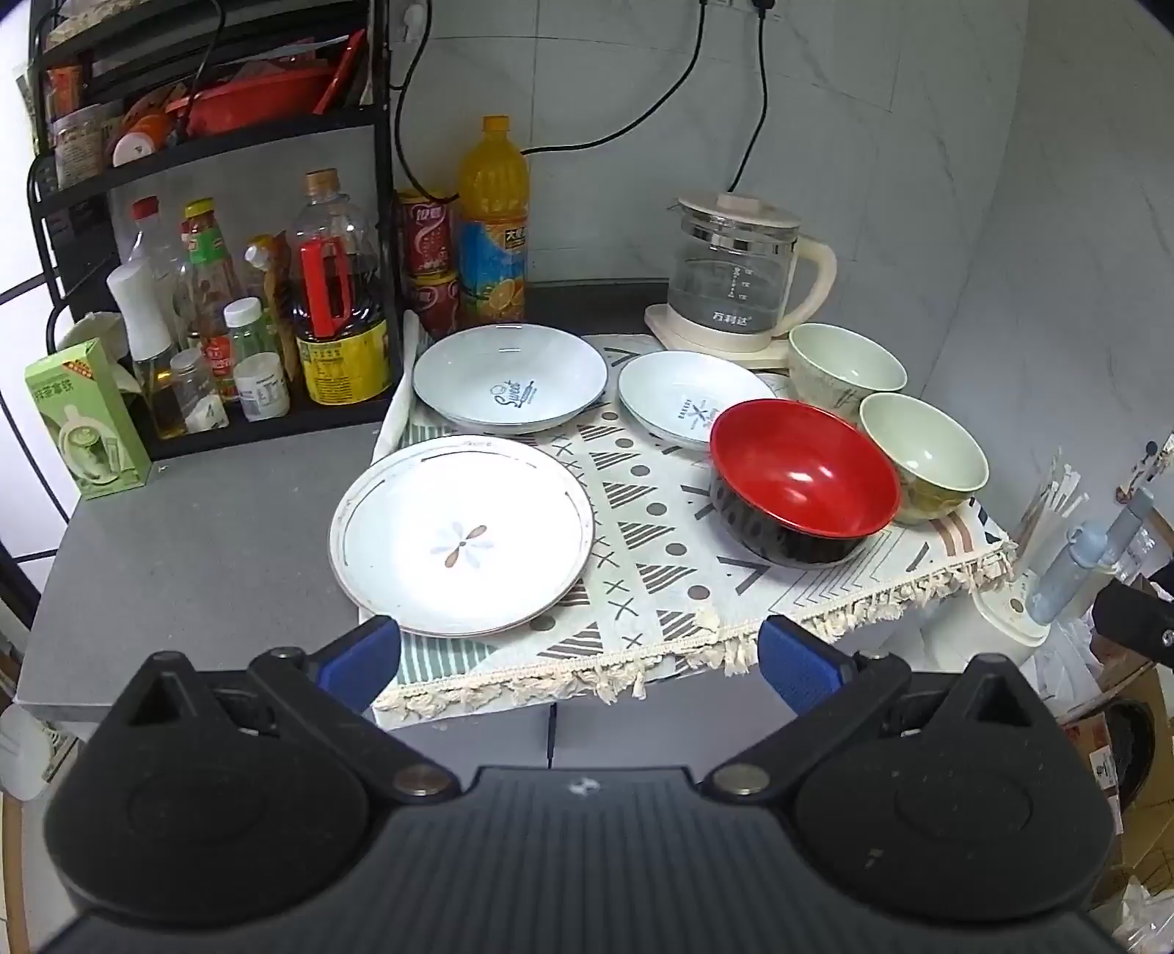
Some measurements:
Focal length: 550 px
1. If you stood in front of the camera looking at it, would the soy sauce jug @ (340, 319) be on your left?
no
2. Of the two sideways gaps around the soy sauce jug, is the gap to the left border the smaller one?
yes
